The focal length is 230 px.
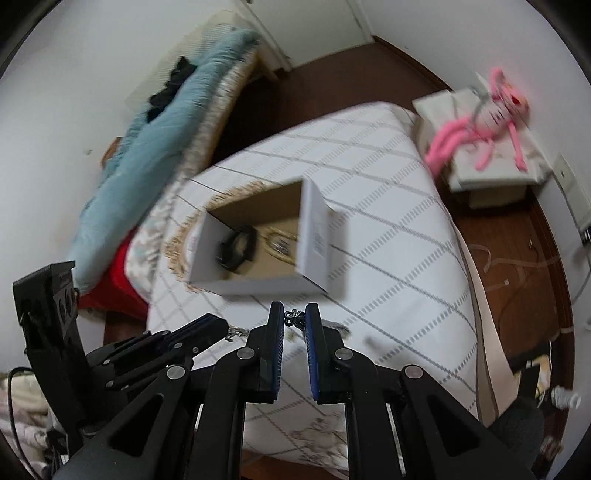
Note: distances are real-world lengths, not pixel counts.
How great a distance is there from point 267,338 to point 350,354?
0.114ft

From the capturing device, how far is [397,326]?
0.21 meters

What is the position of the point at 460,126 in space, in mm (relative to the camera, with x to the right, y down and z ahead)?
(505, -377, 475)

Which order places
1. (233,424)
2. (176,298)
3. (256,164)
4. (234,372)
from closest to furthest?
(233,424) < (234,372) < (176,298) < (256,164)

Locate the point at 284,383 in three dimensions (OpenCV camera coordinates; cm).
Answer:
(-1.1, 16.0, 24.1)

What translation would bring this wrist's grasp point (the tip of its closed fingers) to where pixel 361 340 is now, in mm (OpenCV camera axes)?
(72, 60, 94)

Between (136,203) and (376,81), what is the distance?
143.3cm

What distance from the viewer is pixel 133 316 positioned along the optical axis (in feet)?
2.57

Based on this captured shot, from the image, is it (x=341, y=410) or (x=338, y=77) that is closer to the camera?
(x=341, y=410)

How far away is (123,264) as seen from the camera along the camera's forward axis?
19.76 inches

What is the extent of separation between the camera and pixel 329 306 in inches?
10.08

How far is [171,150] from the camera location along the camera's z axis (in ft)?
1.96

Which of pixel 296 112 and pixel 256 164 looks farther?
pixel 296 112

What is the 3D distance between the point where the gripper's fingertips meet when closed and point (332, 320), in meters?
0.13

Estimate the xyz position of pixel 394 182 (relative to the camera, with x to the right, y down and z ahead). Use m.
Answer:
(0.135, -0.092, 0.276)

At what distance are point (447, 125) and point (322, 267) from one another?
0.64 meters

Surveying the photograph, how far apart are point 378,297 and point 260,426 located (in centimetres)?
22.2

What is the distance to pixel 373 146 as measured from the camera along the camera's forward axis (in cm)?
31.6

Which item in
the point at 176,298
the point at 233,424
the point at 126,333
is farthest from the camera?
the point at 126,333

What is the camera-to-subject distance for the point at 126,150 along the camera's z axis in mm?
1306

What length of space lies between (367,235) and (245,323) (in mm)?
200

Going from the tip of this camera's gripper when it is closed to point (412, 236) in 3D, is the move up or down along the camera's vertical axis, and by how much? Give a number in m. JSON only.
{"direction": "up", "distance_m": 0.052}

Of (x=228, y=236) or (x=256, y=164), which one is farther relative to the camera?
(x=256, y=164)

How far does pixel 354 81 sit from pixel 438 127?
0.95m

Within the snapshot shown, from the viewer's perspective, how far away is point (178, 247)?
1.510ft

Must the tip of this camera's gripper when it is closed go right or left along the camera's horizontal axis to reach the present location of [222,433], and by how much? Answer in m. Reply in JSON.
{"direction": "left", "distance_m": 0.019}

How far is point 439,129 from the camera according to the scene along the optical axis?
53.5cm
